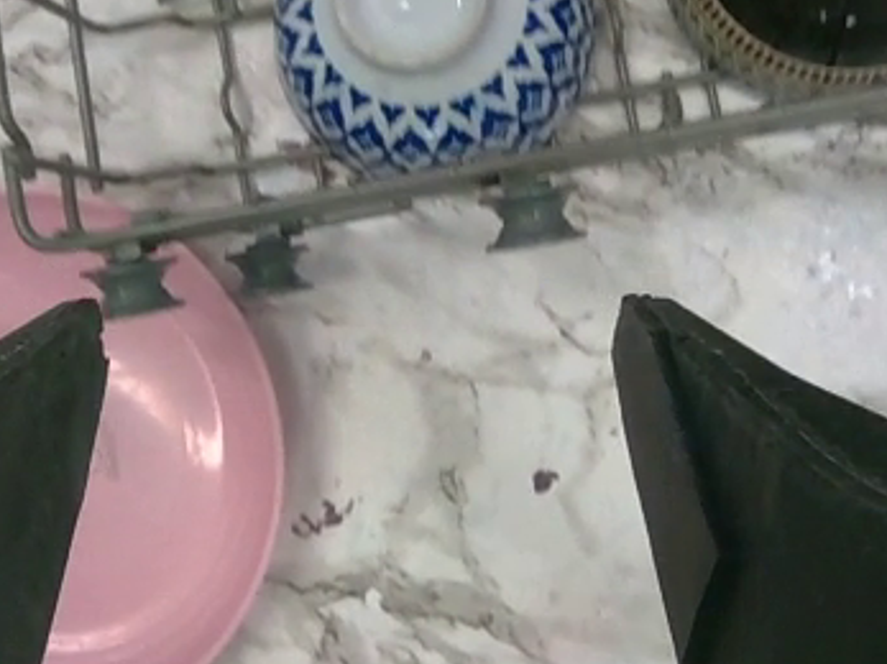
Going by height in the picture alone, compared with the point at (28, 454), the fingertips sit higher.
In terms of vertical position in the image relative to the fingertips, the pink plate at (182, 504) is further down.
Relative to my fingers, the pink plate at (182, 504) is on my left.
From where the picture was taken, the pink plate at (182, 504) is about 38 centimeters away.
